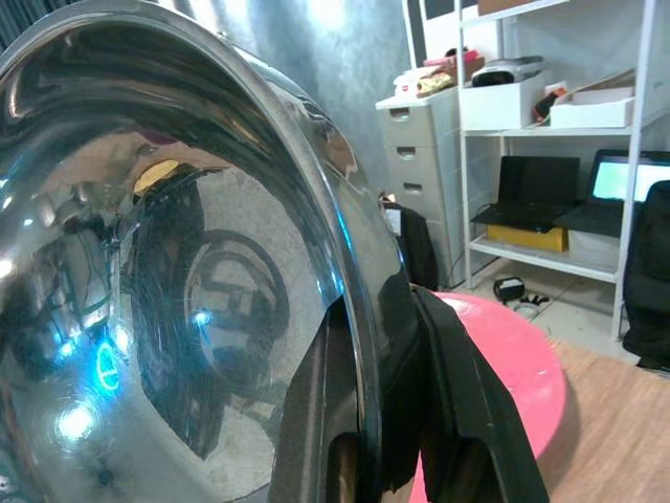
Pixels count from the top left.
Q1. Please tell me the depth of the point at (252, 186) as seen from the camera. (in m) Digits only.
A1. 0.118

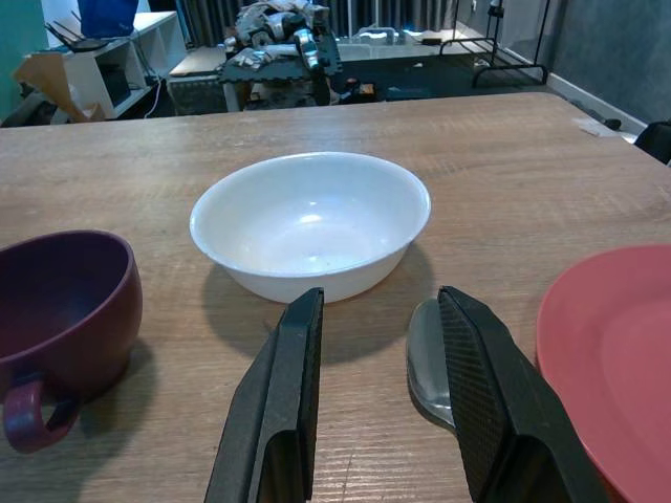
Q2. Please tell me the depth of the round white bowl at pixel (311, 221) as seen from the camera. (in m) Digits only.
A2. 0.336

